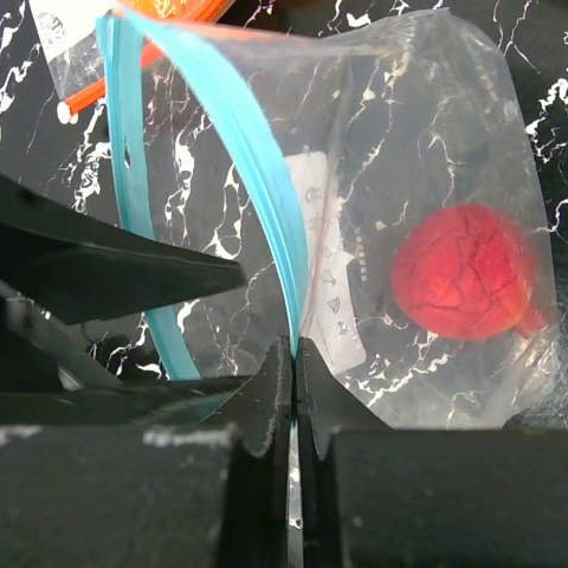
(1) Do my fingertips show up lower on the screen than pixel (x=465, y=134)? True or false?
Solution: true
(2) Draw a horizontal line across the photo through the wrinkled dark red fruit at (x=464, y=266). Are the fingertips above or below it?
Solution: below
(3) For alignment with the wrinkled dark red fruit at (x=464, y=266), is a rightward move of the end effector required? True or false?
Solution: true
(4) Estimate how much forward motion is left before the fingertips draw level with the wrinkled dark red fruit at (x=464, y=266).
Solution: around 9.5 centimetres
